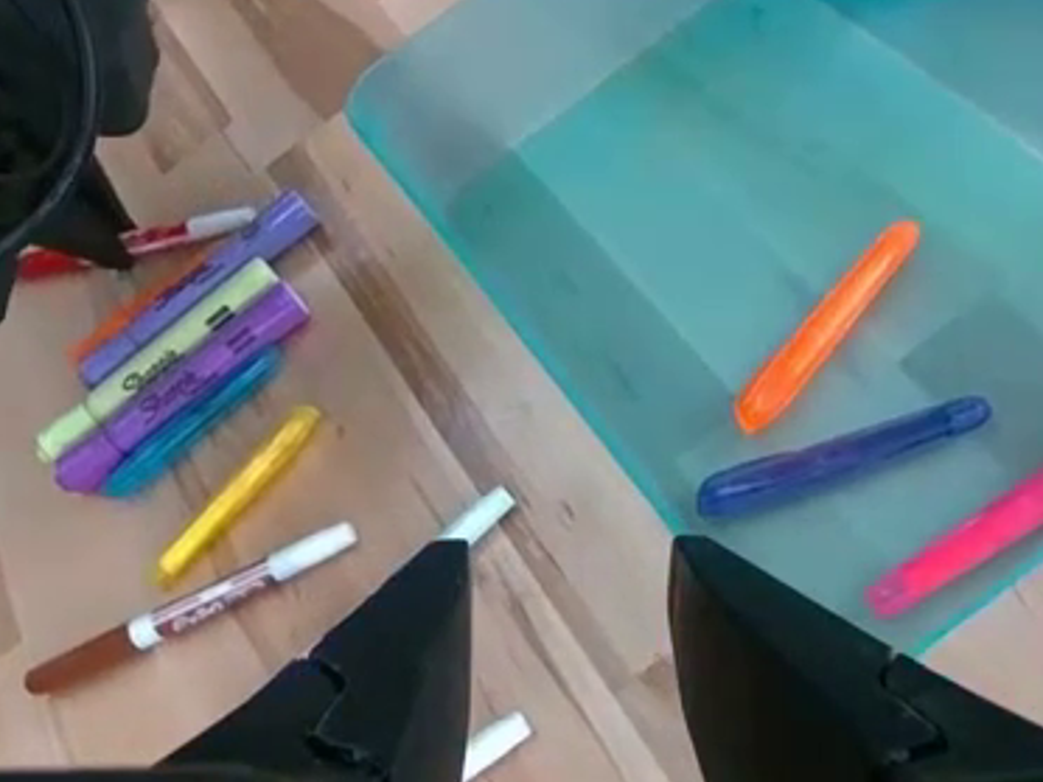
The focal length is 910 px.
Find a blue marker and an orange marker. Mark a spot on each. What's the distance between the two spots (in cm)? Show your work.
Blue marker: pixel (778, 477), depth ≈ 27.5 cm
Orange marker: pixel (792, 371), depth ≈ 28.5 cm
Gap across the image ≈ 3.4 cm
Depth gap = 28.5 - 27.5 = 1.0 cm
Distance = sqrt(gap across the image^2 + depth gap^2) = sqrt(3.4^2 + 1.0^2) = 3.5 cm
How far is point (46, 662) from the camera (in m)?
0.343
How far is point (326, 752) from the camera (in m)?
0.060
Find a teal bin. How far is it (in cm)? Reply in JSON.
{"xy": [730, 85], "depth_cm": 34.6}
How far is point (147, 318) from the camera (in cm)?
37.8
